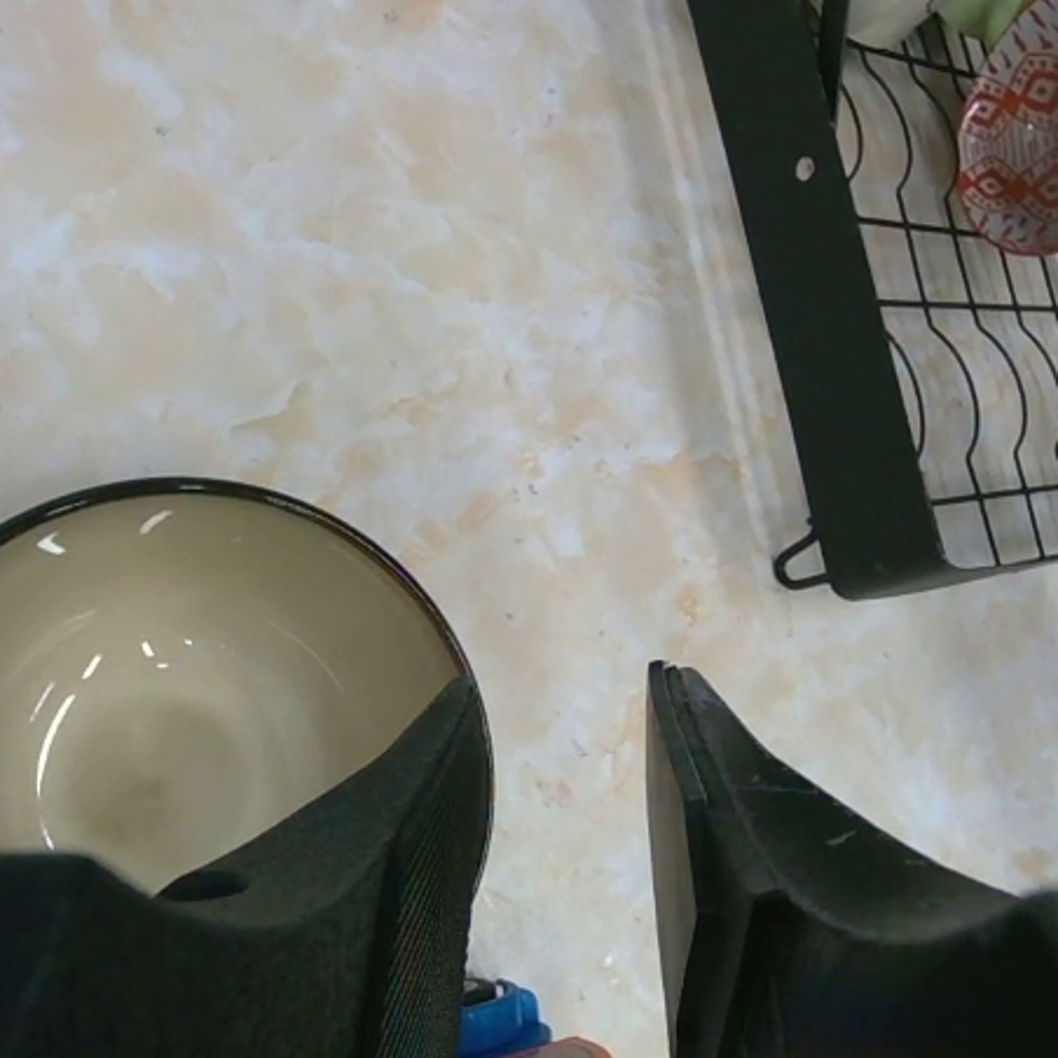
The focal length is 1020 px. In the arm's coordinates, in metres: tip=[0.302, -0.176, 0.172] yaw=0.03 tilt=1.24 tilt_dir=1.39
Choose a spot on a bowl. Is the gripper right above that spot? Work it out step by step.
Bowl: at (169, 654)
Going straight down, the gripper lands at: (276, 782)
Offset right in the picture ≈ -0.033 m
Offset up in the picture ≈ 0.030 m
Picture right, in the arm's axes = (cos(yaw), sin(yaw)) = (cos(0.03), sin(0.03)) = (1.000, 0.030)
Picture up, in the arm's axes = (-sin(yaw), cos(yaw)) = (-0.030, 1.000)
Move = offset right × picture right + offset up × picture up = -0.033 × (1.000, 0.030) + 0.030 × (-0.030, 1.000) = (-0.034, 0.029) m
Target = tip + move = (0.302, -0.176) + (-0.034, 0.029) = (0.268, -0.147) m
Length of the move = √((-0.034)² + 0.029²) = 0.045 m
Lined up (within 0.02 m)? 0.045 ≥ 0.02, so no
